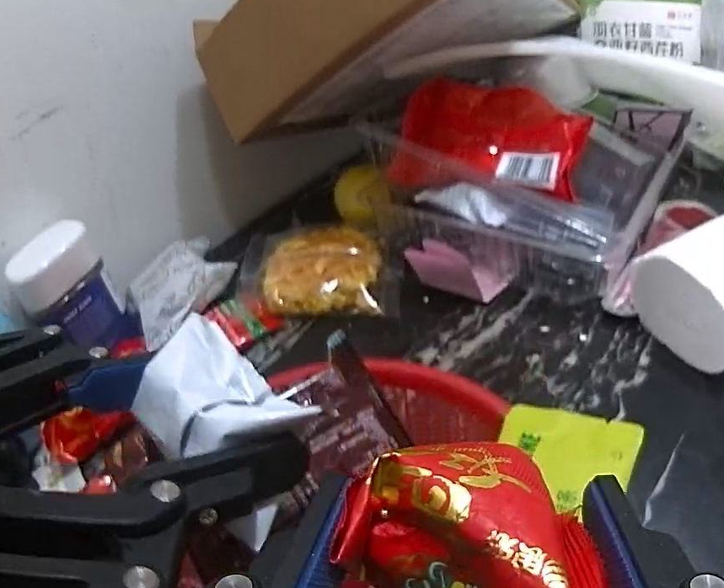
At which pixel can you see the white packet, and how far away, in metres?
[213,390], 0.145 metres

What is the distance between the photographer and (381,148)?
363mm

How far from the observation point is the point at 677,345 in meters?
0.257

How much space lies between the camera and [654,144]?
348mm

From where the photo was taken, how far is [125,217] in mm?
416

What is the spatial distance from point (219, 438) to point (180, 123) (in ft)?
1.226

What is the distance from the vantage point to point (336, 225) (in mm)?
407

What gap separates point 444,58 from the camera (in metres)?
0.337

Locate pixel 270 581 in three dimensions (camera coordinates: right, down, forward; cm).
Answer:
(-1.7, 4.7, 7.7)

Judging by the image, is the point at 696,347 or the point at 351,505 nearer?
the point at 351,505

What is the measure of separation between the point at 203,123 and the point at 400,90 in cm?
18.5

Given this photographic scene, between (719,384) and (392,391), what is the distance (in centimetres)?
18.6

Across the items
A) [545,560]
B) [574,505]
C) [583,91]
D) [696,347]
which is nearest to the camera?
[545,560]

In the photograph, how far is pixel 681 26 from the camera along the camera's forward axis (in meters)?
0.402

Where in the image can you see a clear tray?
[533, 205]

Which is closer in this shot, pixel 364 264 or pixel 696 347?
pixel 696 347

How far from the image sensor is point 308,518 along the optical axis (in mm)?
94

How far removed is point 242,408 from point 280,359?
0.197 metres

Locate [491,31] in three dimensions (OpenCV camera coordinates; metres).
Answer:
(0.091, -0.209, 0.363)
